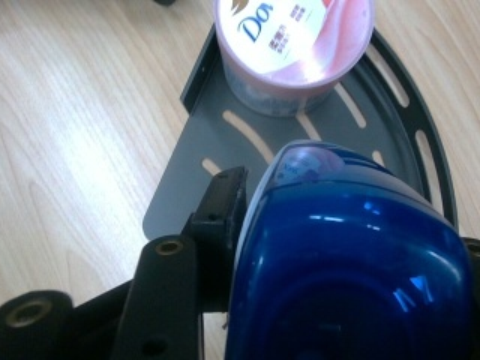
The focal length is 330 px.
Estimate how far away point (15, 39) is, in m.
0.247
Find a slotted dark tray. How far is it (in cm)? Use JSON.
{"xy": [231, 138], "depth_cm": 25.5}
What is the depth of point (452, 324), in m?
0.063
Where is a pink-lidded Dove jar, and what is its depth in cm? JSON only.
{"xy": [293, 41], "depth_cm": 19.0}
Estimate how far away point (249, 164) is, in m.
0.255
